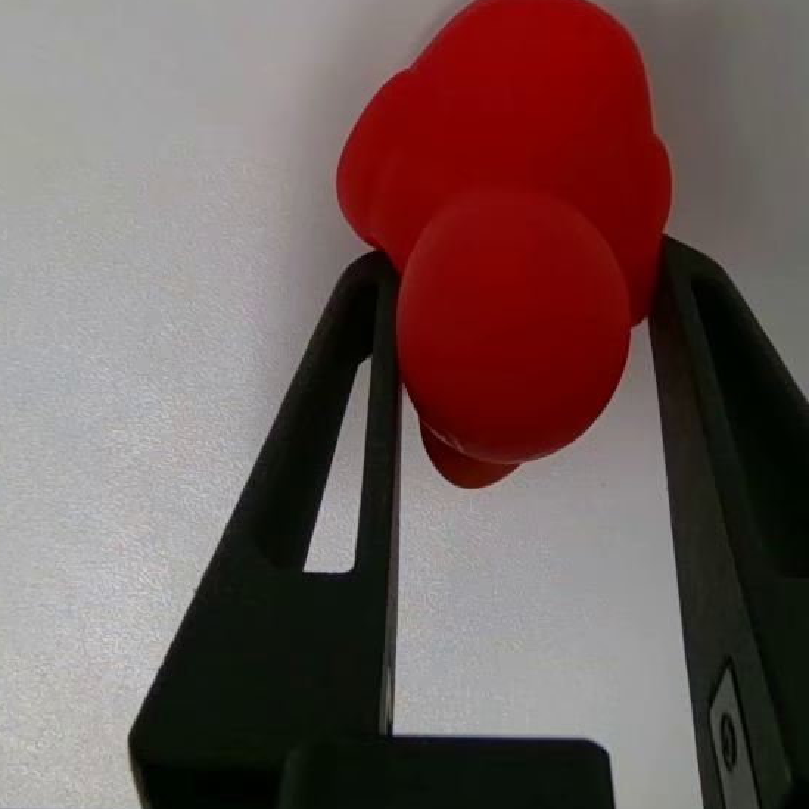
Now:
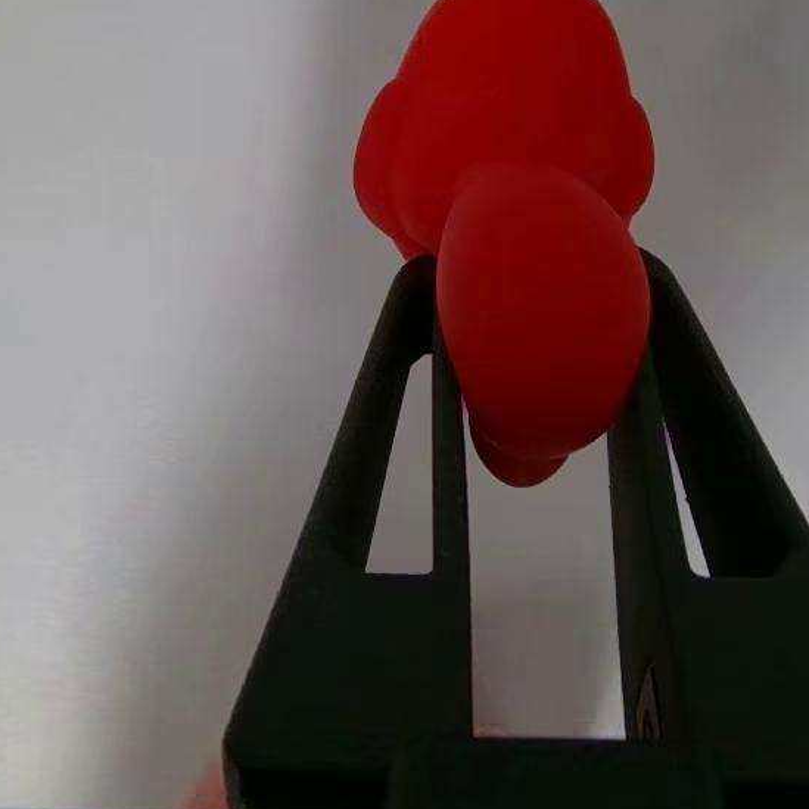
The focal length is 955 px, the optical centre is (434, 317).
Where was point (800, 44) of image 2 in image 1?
out of view
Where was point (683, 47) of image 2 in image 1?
out of view
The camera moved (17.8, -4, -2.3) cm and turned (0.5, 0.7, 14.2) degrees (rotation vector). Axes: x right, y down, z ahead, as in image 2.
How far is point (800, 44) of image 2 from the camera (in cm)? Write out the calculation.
Match in image 1: out of view, so can't triangulate
Estimated depth ≈ 20.4 cm
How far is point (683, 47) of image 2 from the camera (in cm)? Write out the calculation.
Match in image 1: out of view, so can't triangulate
Estimated depth ≈ 20.1 cm
